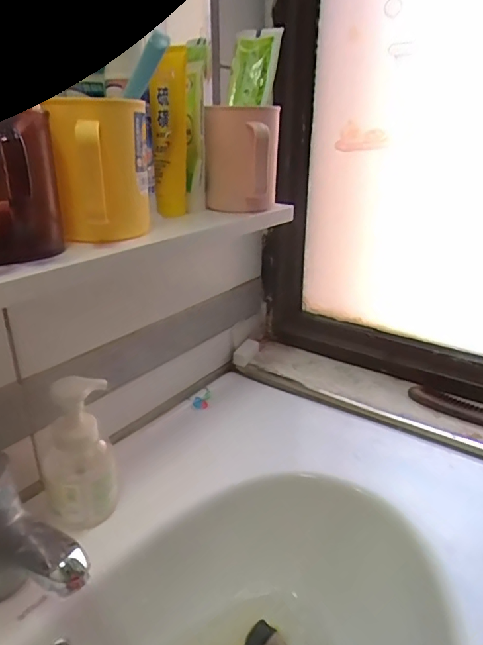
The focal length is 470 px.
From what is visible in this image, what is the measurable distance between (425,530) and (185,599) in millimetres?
259

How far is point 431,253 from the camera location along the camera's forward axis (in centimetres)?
96.7

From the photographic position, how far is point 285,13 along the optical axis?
636 millimetres

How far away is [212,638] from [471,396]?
0.451 metres

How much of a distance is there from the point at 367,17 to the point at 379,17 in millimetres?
17

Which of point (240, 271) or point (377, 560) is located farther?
point (240, 271)

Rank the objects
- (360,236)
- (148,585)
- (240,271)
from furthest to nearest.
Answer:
(360,236), (240,271), (148,585)

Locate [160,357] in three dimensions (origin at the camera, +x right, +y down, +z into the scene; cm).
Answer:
(-10.8, 4.7, 63.3)

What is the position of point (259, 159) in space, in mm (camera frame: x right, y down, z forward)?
(18, -163, 474)

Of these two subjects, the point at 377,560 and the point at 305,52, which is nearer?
the point at 377,560

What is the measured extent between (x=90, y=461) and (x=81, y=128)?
0.313m

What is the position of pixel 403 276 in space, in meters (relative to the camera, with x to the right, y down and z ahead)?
(0.364, -0.103, 1.060)

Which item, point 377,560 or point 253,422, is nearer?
point 377,560

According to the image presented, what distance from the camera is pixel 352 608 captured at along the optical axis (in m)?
0.496

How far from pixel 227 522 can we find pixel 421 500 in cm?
21.5

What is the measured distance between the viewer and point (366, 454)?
0.584 meters

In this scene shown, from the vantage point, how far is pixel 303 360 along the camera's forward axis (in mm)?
767

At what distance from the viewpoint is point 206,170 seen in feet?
1.691

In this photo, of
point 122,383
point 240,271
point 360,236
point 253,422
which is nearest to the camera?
point 122,383

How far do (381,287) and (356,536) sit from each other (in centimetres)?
71.6

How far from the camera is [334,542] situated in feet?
1.696

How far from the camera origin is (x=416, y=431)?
610mm

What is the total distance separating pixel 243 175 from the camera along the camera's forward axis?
50.9 centimetres
